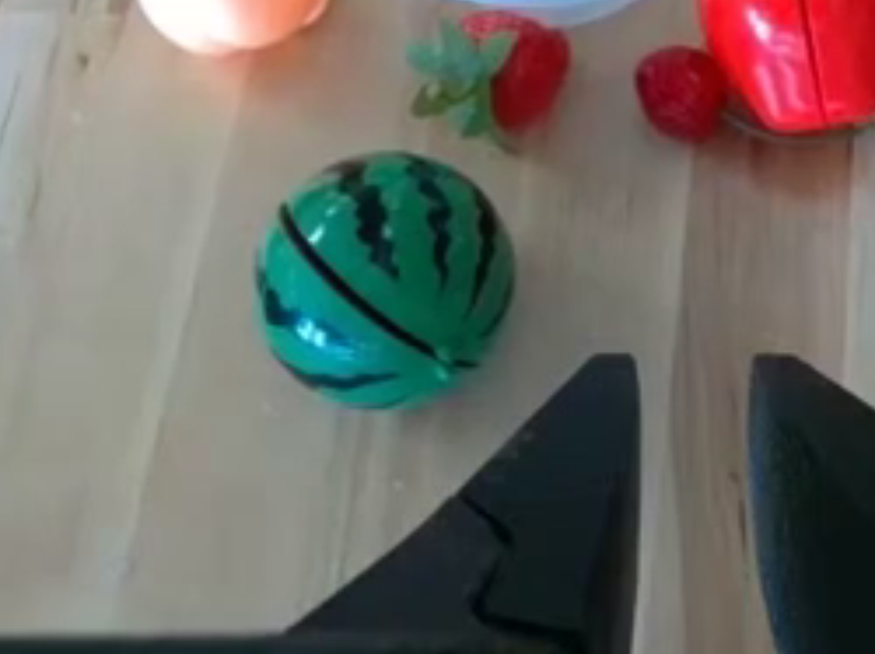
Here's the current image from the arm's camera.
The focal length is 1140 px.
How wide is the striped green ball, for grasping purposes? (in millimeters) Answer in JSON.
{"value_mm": 58}

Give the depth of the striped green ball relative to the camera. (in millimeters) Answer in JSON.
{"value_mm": 250}

